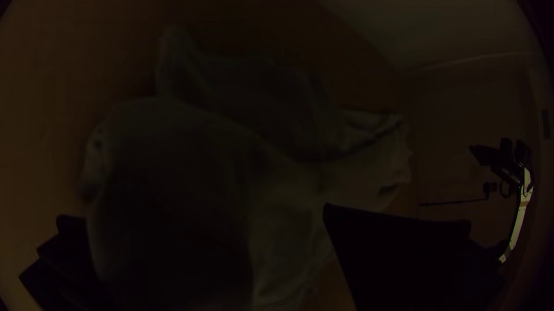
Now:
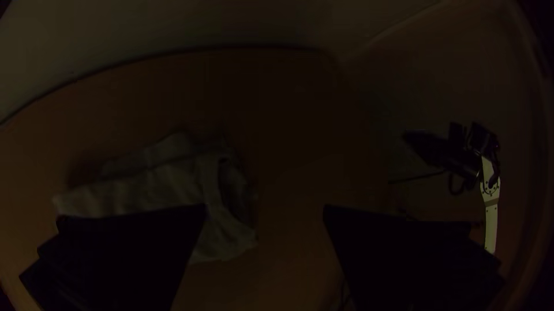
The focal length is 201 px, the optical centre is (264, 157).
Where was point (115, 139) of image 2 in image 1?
[283, 40]
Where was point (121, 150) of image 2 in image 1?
[292, 58]
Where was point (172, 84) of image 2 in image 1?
[328, 25]
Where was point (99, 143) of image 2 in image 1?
[259, 30]
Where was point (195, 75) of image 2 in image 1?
[341, 30]
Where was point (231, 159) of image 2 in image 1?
[375, 127]
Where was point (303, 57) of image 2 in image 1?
[386, 60]
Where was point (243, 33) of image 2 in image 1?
[366, 16]
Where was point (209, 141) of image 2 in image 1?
[362, 101]
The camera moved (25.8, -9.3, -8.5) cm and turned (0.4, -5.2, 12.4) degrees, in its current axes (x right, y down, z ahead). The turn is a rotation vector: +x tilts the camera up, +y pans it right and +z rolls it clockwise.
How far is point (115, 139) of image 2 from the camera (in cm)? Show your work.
Same point in image 1: (283, 40)
Lens distortion: too large to triangulate
Depth by eye ≈ 26.4 cm
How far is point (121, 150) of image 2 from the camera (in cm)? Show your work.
Same point in image 1: (292, 58)
Lens distortion: too large to triangulate
Depth by eye ≈ 26.8 cm
